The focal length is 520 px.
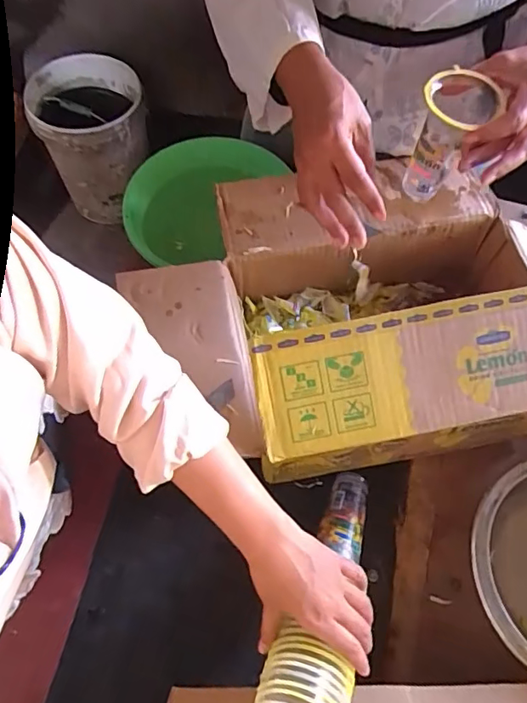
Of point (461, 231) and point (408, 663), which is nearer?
point (408, 663)

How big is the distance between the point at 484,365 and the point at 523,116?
0.738 feet

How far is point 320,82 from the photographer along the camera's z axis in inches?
18.46

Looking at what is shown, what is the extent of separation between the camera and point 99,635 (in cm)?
55.0

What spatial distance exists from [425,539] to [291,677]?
246 millimetres

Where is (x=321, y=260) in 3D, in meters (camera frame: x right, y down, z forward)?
(0.069, -0.108, 0.612)

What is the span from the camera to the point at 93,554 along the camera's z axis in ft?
1.871

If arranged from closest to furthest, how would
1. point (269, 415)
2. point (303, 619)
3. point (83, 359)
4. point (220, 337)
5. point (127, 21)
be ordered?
point (83, 359) < point (303, 619) < point (269, 415) < point (220, 337) < point (127, 21)

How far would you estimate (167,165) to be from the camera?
28.99 inches

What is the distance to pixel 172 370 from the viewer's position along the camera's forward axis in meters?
0.403

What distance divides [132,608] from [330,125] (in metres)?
0.524

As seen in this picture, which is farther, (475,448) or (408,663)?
(475,448)

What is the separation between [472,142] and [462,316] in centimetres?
15.8

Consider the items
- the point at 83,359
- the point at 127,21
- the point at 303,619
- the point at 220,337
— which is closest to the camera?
the point at 83,359

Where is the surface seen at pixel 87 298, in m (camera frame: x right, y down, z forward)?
(-0.121, -0.037, 0.357)

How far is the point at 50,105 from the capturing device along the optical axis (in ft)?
4.500

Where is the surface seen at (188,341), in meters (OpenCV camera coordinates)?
(-0.079, -0.010, 0.546)

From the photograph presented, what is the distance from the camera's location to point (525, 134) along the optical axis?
456mm

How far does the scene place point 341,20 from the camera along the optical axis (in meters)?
0.577

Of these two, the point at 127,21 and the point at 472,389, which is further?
the point at 127,21

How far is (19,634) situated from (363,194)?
560 millimetres

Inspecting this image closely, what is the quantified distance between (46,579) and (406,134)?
26.27 inches

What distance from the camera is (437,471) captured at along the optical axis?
0.608 meters
